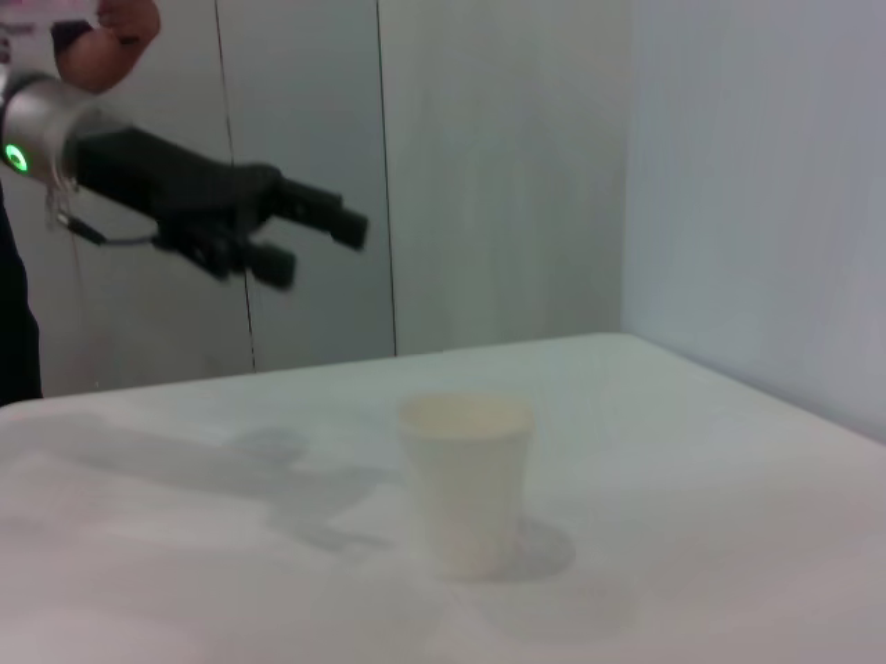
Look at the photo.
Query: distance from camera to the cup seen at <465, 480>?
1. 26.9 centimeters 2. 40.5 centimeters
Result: 2
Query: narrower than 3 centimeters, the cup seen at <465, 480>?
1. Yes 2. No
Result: 2
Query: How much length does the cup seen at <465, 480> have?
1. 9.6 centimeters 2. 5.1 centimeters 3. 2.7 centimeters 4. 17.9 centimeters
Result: 1
